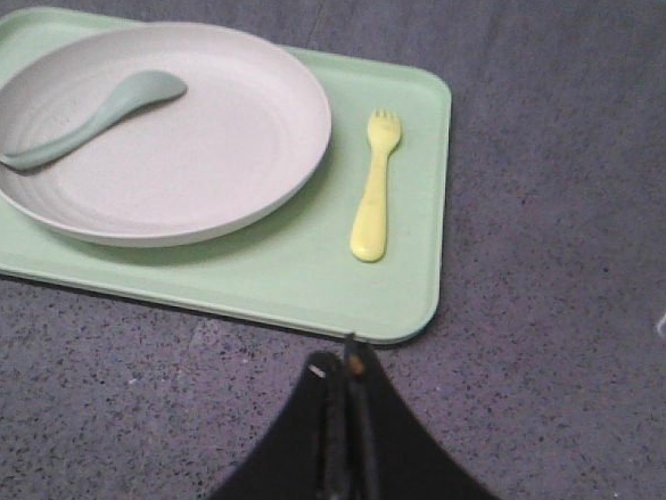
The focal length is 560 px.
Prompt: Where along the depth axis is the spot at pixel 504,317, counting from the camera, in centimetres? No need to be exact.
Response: 33 centimetres

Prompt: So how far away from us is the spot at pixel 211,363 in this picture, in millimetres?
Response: 294 millimetres

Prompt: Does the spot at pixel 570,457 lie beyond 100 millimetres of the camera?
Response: Yes

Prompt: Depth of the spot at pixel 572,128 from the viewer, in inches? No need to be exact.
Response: 18 inches

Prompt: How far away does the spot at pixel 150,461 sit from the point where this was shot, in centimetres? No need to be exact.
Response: 26 centimetres

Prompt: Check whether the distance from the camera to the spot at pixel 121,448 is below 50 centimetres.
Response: Yes

